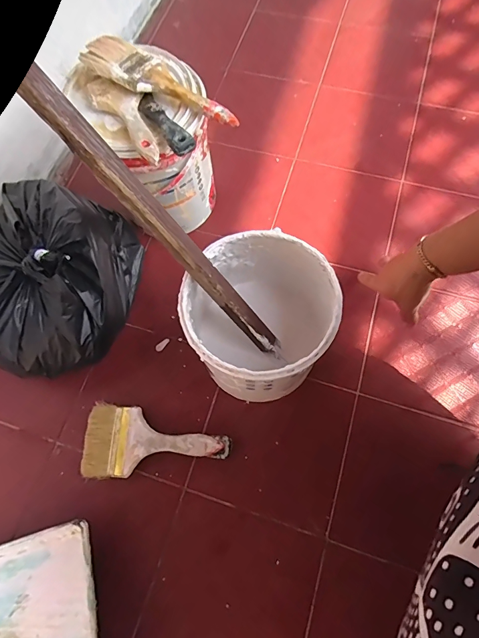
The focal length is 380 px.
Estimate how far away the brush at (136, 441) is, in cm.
53.4
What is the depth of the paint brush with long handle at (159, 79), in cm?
48.1
